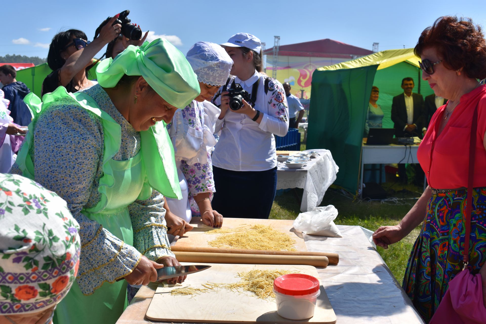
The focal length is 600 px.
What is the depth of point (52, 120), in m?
1.751
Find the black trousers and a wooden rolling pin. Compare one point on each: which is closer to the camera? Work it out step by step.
Black trousers: pixel (244, 193), depth ≈ 328.7 cm
Wooden rolling pin: pixel (240, 251), depth ≈ 218.4 cm
Comparison: 218.4 < 328.7
Closer to the camera: wooden rolling pin
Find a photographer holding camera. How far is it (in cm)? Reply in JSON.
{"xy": [247, 133], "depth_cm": 334.3}
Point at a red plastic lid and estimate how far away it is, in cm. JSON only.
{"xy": [296, 284], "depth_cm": 181.5}
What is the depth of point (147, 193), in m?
2.070
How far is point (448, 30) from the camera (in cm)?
216.7
